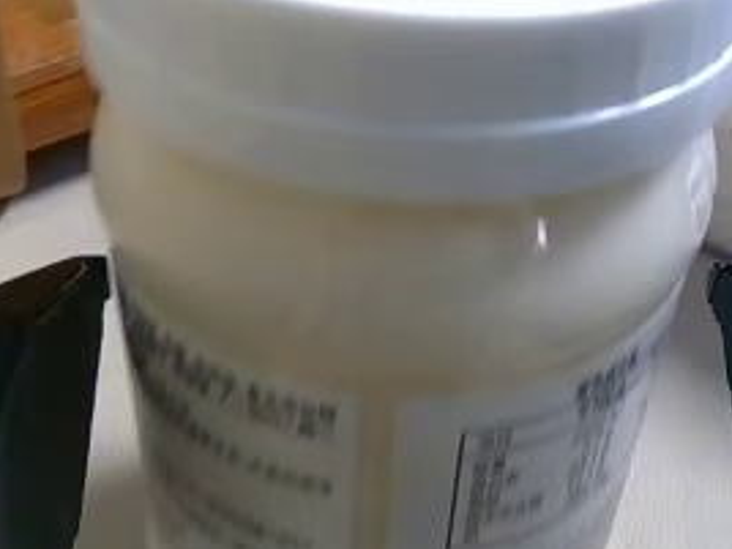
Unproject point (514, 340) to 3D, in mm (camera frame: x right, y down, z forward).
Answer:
(11, 5, 82)

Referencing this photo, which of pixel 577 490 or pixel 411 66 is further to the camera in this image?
pixel 577 490

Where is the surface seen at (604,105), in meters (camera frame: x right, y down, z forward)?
(0.016, -0.011, 0.071)

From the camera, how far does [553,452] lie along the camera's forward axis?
0.308 ft

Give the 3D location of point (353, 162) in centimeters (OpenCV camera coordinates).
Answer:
(-0.1, -0.7, 7.1)

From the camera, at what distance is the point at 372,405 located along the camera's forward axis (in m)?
0.09

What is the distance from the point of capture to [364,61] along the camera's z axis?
0.07 meters

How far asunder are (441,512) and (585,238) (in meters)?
0.03

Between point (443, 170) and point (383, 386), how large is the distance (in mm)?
20

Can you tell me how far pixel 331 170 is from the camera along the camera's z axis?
7.2 centimetres

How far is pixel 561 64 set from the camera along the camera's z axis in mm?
68

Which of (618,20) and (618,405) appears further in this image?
(618,405)

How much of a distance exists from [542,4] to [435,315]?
0.03m

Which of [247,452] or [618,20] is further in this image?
[247,452]

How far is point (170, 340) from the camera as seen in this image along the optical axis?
91mm

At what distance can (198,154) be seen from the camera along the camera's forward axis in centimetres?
7.7

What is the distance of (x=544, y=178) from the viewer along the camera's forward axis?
7.3 centimetres

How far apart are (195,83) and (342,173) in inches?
0.46

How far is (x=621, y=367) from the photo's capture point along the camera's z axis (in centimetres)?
9.3

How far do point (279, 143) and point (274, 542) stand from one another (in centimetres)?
4.3
